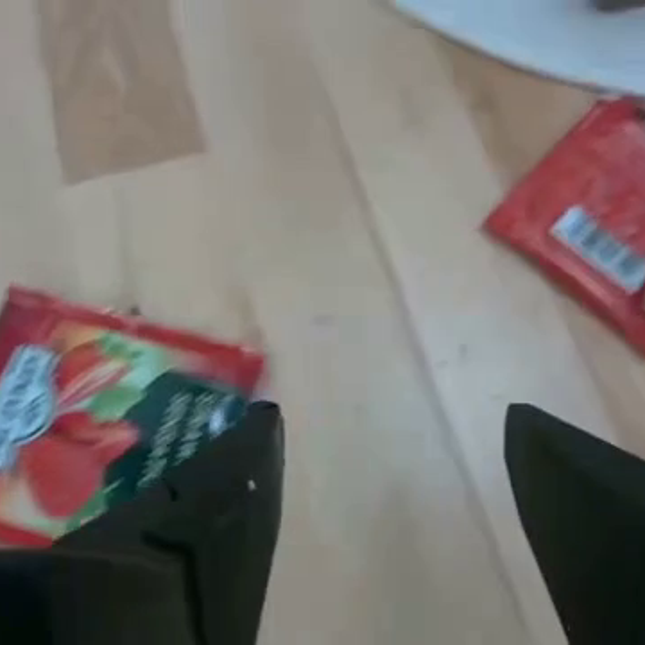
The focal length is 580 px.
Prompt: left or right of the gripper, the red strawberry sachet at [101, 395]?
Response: left

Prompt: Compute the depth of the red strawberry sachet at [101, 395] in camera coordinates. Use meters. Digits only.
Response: 0.157

